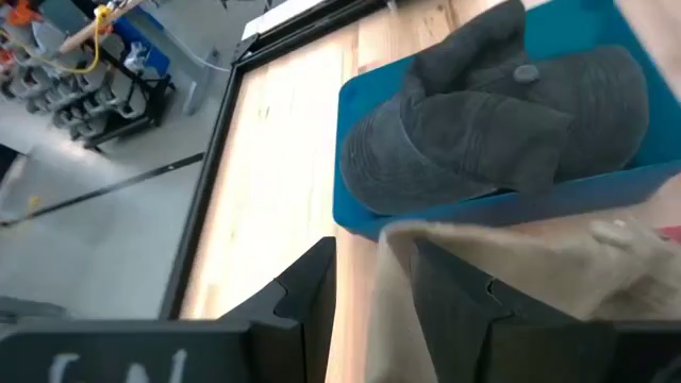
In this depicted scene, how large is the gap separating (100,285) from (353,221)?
2652mm

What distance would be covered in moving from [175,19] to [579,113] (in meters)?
3.71

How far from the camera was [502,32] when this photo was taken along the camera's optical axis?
280mm

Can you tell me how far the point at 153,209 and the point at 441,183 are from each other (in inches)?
102.95

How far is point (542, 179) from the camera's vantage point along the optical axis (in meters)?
0.23

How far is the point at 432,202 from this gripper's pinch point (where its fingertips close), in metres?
0.19

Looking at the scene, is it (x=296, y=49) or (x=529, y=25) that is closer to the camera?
(x=529, y=25)

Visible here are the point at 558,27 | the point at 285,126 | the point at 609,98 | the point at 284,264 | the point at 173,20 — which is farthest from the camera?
the point at 173,20

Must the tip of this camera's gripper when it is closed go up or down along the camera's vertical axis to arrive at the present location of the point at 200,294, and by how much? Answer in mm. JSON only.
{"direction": "down", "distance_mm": 112}

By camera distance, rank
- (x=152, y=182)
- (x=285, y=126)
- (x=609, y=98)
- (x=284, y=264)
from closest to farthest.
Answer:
(x=609, y=98), (x=284, y=264), (x=285, y=126), (x=152, y=182)

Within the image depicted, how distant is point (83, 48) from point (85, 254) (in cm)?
154.2

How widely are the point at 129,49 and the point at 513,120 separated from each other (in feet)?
12.09

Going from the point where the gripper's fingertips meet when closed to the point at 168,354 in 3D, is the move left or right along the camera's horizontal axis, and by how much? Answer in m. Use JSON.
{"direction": "left", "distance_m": 0.028}

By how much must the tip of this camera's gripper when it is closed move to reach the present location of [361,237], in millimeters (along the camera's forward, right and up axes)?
(263, 9, -27)

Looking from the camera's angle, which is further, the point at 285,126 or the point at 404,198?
the point at 285,126

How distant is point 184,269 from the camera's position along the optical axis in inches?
18.81

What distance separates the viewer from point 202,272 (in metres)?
0.47

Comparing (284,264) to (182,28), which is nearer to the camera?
(284,264)

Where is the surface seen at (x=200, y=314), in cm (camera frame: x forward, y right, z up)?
(43.7, -18.2, -15.2)

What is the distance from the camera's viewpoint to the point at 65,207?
10.469 feet

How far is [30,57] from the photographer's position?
2.53 m

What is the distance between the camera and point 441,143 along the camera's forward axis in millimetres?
281

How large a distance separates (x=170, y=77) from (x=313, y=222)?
3.51 metres

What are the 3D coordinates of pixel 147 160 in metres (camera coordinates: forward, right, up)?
(2.862, -1.638, 0.292)

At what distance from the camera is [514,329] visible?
53 millimetres

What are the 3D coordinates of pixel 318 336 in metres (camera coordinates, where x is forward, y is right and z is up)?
(0.075, -0.005, -0.031)

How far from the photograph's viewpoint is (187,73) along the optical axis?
3.01 m
